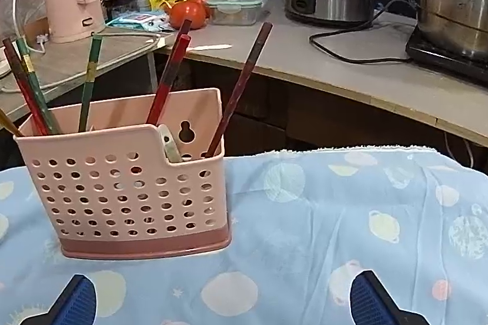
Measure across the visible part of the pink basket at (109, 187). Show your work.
Actual size ≈ 15.8 cm
Edge pixels: (115, 99), (134, 258)
Size in the image = √((134 - 115)² + (258 - 99)²) = 160 px
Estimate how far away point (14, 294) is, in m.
0.315
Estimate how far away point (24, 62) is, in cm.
29.9
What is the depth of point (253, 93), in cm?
84.4
